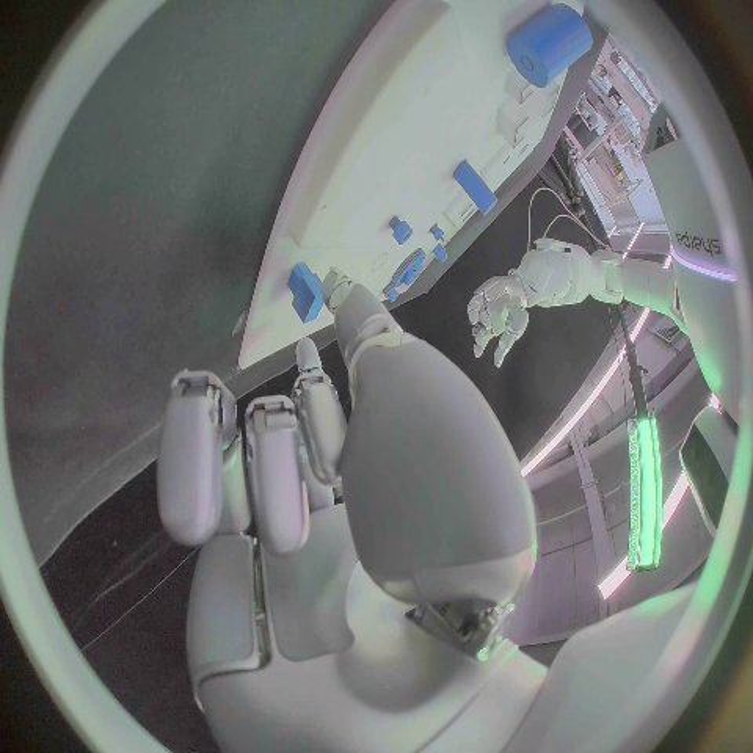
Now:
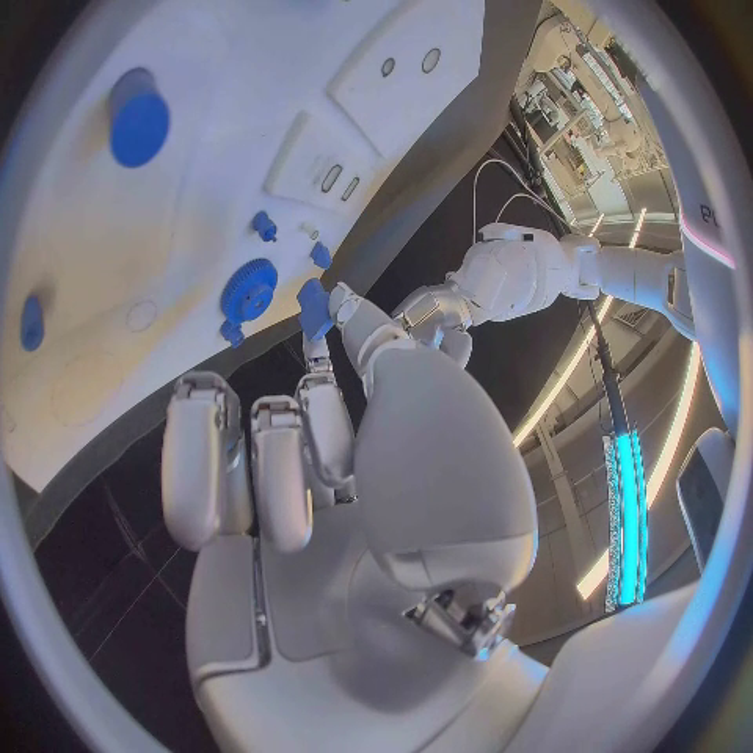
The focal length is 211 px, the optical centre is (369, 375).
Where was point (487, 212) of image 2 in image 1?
[538, 229]
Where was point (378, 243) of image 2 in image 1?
[457, 250]
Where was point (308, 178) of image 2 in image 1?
[461, 215]
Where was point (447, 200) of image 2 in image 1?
[504, 216]
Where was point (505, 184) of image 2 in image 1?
[552, 207]
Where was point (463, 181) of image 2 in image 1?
[519, 198]
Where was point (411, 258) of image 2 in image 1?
[473, 262]
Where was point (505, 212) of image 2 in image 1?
[551, 229]
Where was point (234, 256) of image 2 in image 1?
[418, 249]
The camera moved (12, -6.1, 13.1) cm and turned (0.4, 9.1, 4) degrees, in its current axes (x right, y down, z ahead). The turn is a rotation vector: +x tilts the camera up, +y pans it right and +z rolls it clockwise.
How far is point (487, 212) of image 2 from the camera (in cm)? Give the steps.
Match in image 1: (538, 229)
Lens distortion: too large to triangulate
Depth ~ 53.1 cm
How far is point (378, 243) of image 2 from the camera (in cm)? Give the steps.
Match in image 1: (457, 250)
Lens distortion: too large to triangulate
Depth ~ 42.3 cm
